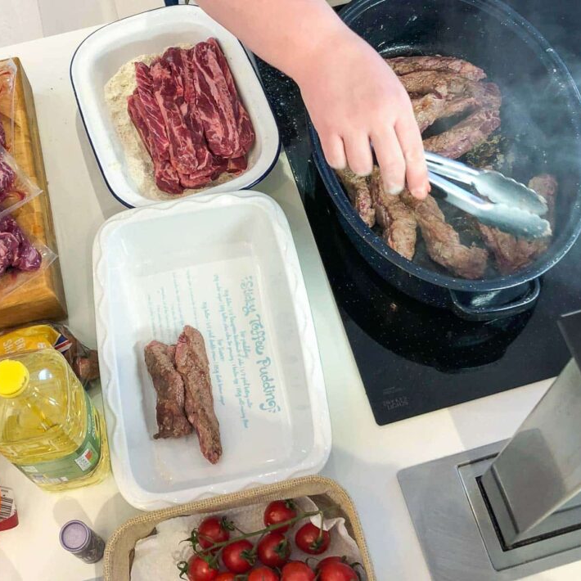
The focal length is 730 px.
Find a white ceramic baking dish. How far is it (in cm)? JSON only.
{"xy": [236, 328], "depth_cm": 83.9}
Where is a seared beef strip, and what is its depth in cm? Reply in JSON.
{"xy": [200, 392], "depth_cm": 77.9}
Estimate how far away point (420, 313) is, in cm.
82.2
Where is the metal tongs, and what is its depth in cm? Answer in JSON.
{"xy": [491, 197], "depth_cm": 77.5}
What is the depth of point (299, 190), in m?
0.902
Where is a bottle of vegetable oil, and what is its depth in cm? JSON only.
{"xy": [42, 420], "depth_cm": 64.6}
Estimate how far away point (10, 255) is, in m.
0.800
